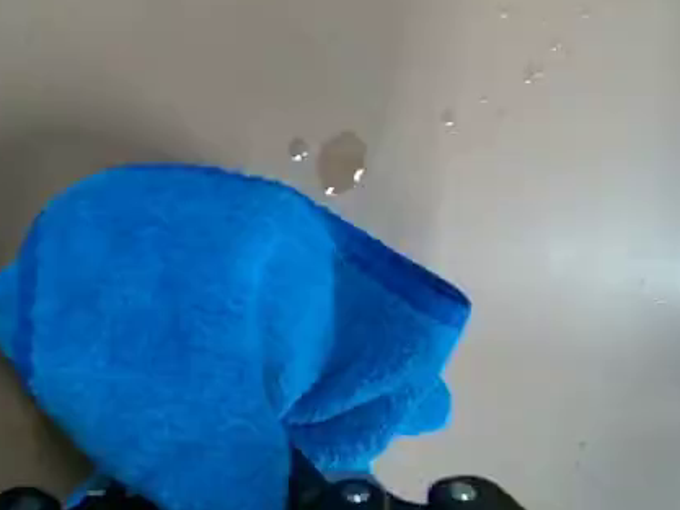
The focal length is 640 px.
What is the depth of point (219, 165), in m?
0.162
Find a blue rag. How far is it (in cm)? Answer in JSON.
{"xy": [194, 316], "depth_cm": 11.4}
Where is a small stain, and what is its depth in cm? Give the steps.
Position in the image: (344, 153)
Opposite edges: (334, 136), (351, 187)
Apparent size = sqrt((351 - 334)^2 + (187 - 136)^2) = 54 px
Real size: about 1.6 cm
Depth = focal length * real size / apparent size = 640 * 1.6 / 54 = 19.0 cm
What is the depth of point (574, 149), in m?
0.251
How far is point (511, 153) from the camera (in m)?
0.228
